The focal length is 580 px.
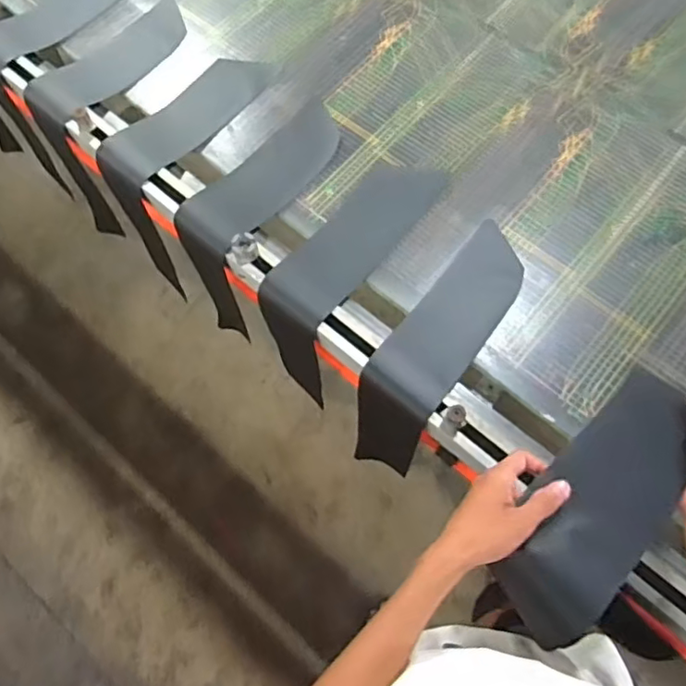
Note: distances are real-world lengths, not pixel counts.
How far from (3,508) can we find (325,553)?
839 mm

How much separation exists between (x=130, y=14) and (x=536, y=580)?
3.802ft

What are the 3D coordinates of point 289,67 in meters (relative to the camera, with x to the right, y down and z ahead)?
(-0.095, -0.487, 1.038)

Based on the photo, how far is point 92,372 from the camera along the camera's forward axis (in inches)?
65.33

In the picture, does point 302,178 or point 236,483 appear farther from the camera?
point 236,483

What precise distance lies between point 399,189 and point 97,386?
1.124 metres

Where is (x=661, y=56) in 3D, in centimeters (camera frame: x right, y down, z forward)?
(56.1, -50.4, 105.4)

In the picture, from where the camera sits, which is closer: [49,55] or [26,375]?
[49,55]

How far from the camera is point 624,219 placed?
3.086 feet

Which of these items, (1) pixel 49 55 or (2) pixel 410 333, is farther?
(1) pixel 49 55

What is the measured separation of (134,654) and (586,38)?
64.00 inches

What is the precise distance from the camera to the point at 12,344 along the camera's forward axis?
1661 mm

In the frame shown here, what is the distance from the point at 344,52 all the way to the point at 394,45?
0.092 metres

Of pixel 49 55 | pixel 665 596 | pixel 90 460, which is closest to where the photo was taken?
pixel 665 596

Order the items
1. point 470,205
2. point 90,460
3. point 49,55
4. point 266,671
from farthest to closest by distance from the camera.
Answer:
point 90,460, point 266,671, point 49,55, point 470,205

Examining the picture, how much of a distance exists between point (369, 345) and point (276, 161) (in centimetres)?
37.2

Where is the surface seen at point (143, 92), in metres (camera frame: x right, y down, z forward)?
(-0.351, -0.439, 1.021)

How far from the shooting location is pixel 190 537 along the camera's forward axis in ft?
4.827

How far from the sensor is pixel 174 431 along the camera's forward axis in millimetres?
1628

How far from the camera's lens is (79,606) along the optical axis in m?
1.402

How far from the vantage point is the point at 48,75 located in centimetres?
102.0

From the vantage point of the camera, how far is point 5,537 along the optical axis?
144.8cm

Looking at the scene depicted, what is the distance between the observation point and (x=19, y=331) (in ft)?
5.530
